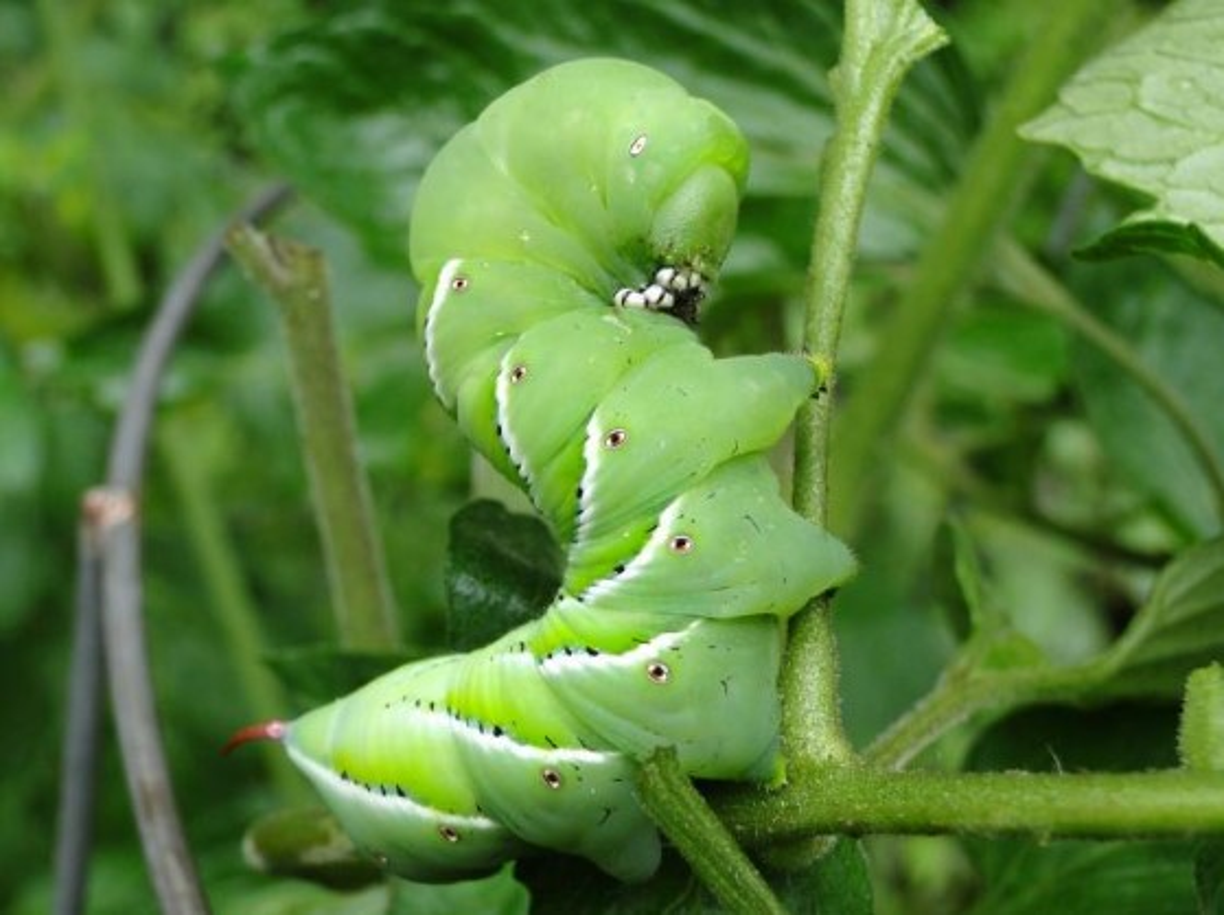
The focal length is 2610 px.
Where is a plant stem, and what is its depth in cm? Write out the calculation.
Location: (327, 432)
Opposite edges: (279, 239), (379, 646)
Span in the image = sqrt((379 - 279)^2 + (646 - 239)^2) = 419 px
Physical span ≈ 3.2 cm
Depth = focal length * physical span / span in the image = 2610 * 3.2 / 419 = 19.9 cm
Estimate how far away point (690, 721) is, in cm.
15.8
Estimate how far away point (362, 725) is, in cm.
17.0
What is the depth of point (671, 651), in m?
0.160
